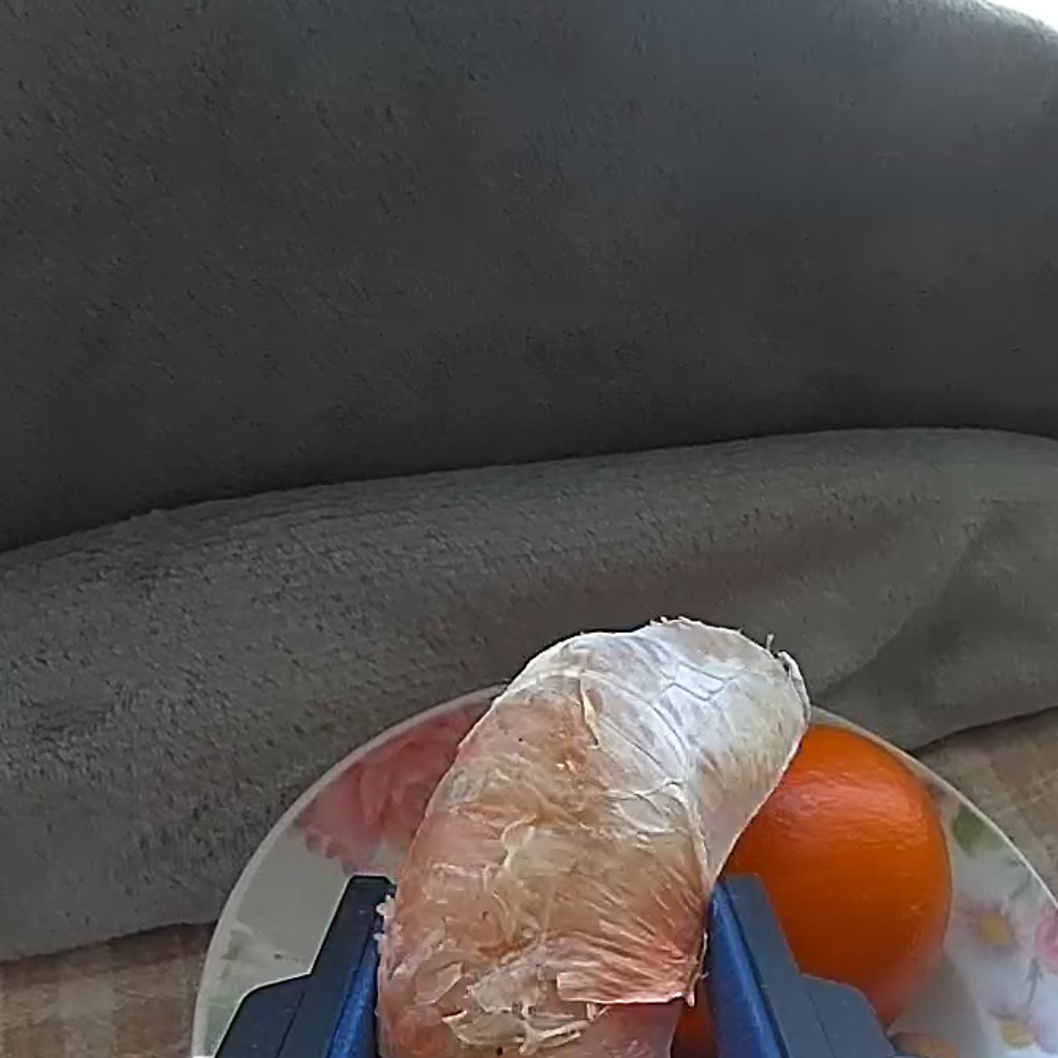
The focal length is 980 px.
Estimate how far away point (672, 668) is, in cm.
13.0
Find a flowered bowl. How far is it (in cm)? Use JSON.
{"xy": [1050, 1009], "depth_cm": 17.7}
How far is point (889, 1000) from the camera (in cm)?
16.1
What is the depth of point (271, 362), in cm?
17.8
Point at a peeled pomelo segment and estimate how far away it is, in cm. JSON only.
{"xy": [560, 993], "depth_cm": 9.5}
